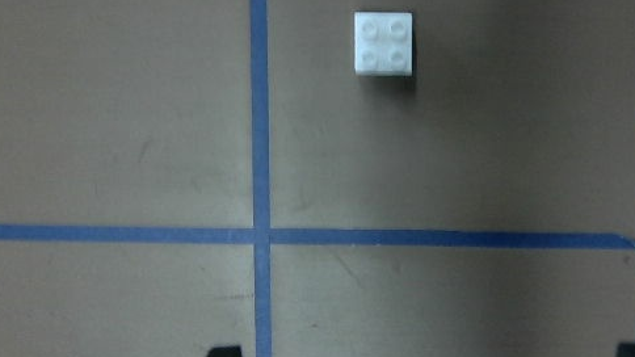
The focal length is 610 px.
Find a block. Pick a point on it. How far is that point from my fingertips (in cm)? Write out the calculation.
Where the fingertips would meet: at (432, 352), depth ≈ 16.0 cm
Block: at (383, 33), depth ≈ 34.0 cm
Ahead = object depth - fingertip depth = 34.0 - 16.0 = 18.0 cm
Right of the fingertips ≈ -1.3 cm
Down from the fingertips ≈ -11.4 cm
Total distance = sqrt(ahead^2 + right^2 + down^2) = sqrt(18.0^2 + (-1.3)^2 + (-11.4)^2) = 21.3 cm
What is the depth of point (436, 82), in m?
0.366
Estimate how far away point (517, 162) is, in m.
0.372
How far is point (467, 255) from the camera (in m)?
0.380
